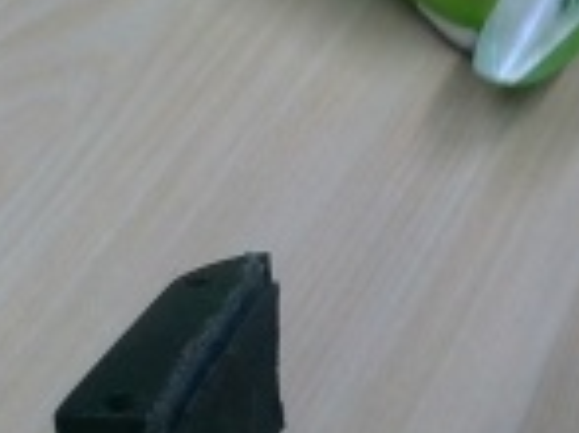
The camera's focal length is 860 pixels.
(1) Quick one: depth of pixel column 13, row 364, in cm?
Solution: Looks like 17.3 cm.
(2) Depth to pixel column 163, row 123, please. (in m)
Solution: Roughly 0.209 m.
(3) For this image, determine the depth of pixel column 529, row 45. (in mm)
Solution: 188 mm, roughly.
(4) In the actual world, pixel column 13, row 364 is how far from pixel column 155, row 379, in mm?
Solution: Just about 105 mm.
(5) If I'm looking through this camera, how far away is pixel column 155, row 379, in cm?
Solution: Approximately 7.7 cm.
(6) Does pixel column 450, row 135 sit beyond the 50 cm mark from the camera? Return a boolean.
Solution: false
